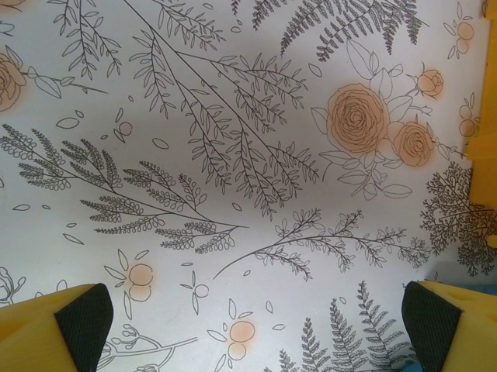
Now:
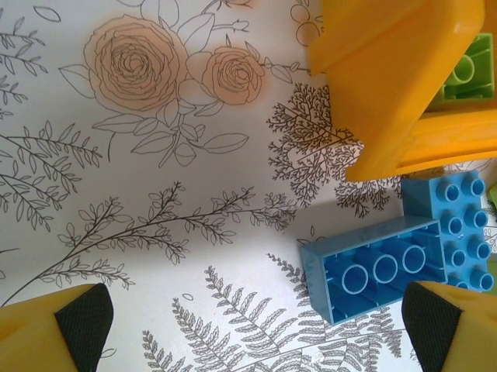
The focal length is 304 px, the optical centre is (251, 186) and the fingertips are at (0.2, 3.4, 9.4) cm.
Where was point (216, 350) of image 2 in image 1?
[349, 350]
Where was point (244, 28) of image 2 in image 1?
[428, 112]
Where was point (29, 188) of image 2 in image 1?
[269, 186]
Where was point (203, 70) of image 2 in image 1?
[396, 134]
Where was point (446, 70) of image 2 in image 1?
out of view
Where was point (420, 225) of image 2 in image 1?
out of view
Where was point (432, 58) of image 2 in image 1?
out of view
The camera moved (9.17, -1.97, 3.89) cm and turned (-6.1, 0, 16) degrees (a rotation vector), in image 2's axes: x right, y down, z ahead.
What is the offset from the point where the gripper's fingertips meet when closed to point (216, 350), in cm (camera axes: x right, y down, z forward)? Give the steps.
Match in image 1: (349, 350)
Lens distortion: small
Without the rotation = (349, 350) rotated by (6.1, 0, -16) degrees = (380, 280)
Parallax in x = 380 - 216 = 164 px
Pixels from centre = 380 - 251 = 129 px
Depth = (focal length * move right - pixels from centre * move ahead) / parallax = (304 * 9.17 - 129 * 3.89) / 164 = (2787.68 - 501.81) / 164 = 2285.87 / 164 = 13.9 cm
Right of the camera = (x - centre x) * depth / focal length = (216 - 251) * 13.9 / 304 = -1.6 cm
Down from the camera = (y - centre y) * depth / focal length = (350 - 186) * 13.9 / 304 = 7.5 cm
From the fingertips = (right, down, depth) - fingertips = (-1.6, 7.5, 13.9) - (0.2, 3.4, 9.4) = (-1.8, 4.1, 4.5) cm
If I closed now, would that point be between the fingertips? no
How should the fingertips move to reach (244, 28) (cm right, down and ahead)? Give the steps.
Match in image 1: (428, 112)
Lens distortion: small
Without the rotation = (428, 112) rotated by (6.1, 0, -16) degrees = (402, 28)
Parallax in x = 402 - 244 = 158 px
Pixels from centre = 402 - 251 = 151 px
Depth = (focal length * move right - pixels from centre * move ahead) / parallax = (304 * 9.17 - 151 * 3.89) / 158 = (2787.68 - 587.39) / 158 = 2200.29 / 158 = 13.9 cm
Right of the camera = (x - centre x) * depth / focal length = (244 - 251) * 13.9 / 304 = -0.3 cm
Down from the camera = (y - centre y) * depth / focal length = (28 - 186) * 13.9 / 304 = -7.2 cm
From the fingertips = (right, down, depth) - fingertips = (-0.3, -7.2, 13.9) - (0.2, 3.4, 9.4) = (-0.5, -10.6, 4.5) cm
If I closed now, would that point be between the fingertips? no
